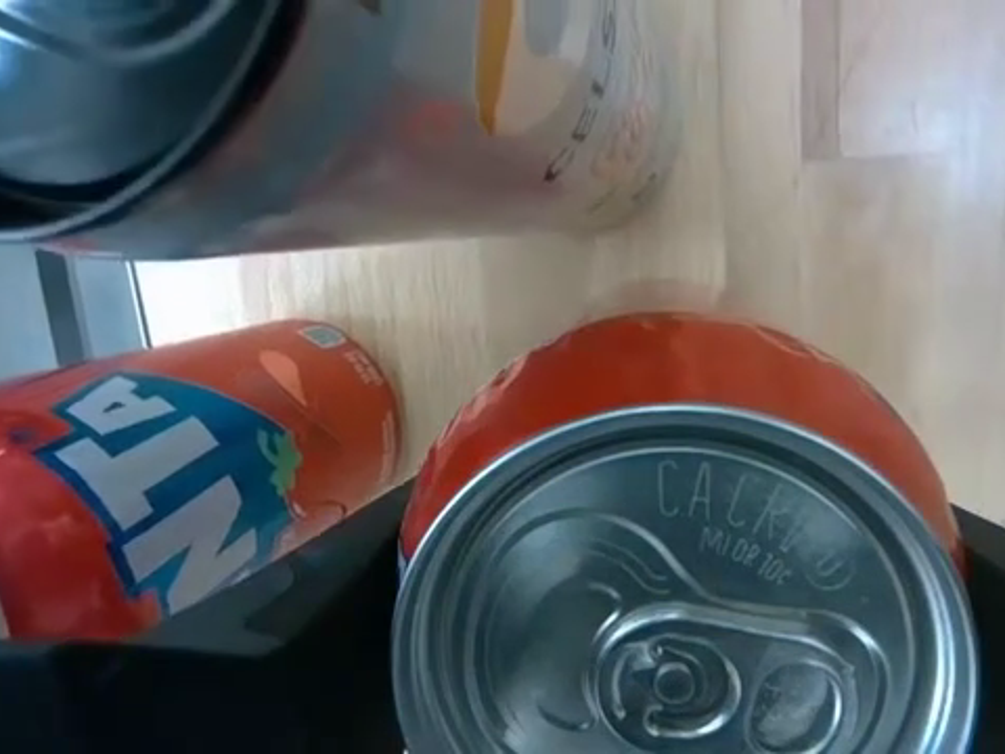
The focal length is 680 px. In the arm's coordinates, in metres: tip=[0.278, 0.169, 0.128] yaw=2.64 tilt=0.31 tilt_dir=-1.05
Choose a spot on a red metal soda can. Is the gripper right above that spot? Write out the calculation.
Red metal soda can: at (683, 566)
Where the gripper would land: (657, 501)
Offset right in the image ≈ 0.010 m
Offset up in the image ≈ 0.007 m, ignoring height (the point only appears below the landing spot because of the viewpoint)
Image right, in the arm's axes = (cos(yaw), sin(yaw)) = (cos(2.64), sin(2.64)) = (-0.877, 0.481)
Image up, in the arm's axes = (-sin(yaw), cos(yaw)) = (-0.481, -0.877)
Move = offset right × image right + offset up × image up = 0.010 × (-0.877, 0.481) + 0.007 × (-0.481, -0.877) = (-0.012, -0.001) m
Target = tip + move = (0.278, 0.169) + (-0.012, -0.001) = (0.266, 0.168) m
Length of the move = √((-0.012)² + (-0.001)²) = 0.012 m
Lined up (within 0.02 m)? 0.012 < 0.02, so yes
